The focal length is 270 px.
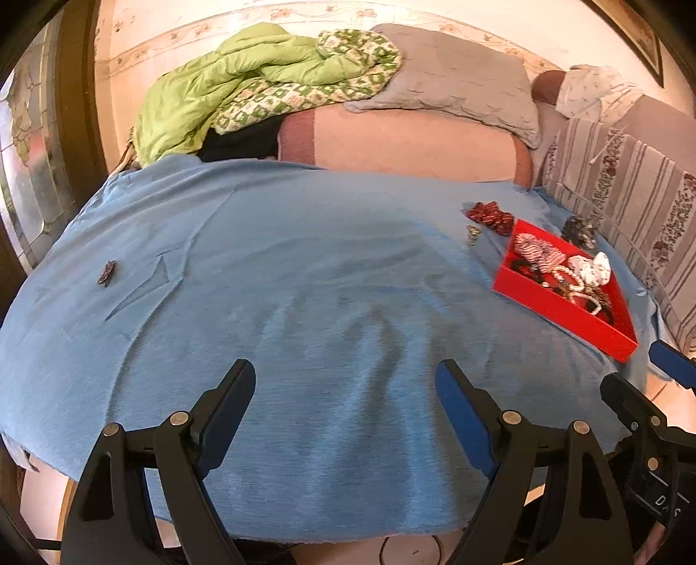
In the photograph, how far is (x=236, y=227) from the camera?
1.271 ft

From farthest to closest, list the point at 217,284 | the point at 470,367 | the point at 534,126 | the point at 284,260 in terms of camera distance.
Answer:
the point at 534,126, the point at 284,260, the point at 217,284, the point at 470,367

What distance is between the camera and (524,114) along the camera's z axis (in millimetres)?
595

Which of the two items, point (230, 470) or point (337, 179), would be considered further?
point (337, 179)

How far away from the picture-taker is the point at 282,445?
0.547ft

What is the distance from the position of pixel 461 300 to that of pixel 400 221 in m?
0.192

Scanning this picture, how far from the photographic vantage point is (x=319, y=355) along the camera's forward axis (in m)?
0.226

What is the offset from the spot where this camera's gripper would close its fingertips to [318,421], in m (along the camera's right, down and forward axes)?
(-0.020, 0.063, 0.051)

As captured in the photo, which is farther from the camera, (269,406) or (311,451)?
(269,406)

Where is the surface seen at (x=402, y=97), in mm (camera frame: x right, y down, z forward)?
(152, -519, 569)

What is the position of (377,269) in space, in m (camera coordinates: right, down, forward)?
(0.039, -0.026, 0.329)

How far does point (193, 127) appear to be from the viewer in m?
0.548

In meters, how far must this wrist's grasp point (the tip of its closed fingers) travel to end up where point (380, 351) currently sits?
0.106

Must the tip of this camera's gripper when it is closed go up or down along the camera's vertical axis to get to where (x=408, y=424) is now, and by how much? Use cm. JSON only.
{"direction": "down", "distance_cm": 6.6}

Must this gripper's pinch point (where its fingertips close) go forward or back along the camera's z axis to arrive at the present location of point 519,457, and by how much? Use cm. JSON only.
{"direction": "back", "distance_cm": 8.0}

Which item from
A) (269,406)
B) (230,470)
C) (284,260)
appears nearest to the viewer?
(230,470)

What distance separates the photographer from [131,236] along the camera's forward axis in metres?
0.345

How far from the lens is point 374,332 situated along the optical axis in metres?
0.247

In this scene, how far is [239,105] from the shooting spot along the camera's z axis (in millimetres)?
573

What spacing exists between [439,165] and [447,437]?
71.2cm

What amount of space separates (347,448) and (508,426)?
5.35 inches

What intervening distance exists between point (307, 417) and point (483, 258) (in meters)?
0.339

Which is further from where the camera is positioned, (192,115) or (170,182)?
(192,115)

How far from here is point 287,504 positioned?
0.449ft

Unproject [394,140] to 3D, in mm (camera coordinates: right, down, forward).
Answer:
(131, -407, 635)

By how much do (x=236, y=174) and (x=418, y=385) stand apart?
0.584 metres

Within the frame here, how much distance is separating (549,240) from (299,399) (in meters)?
0.507
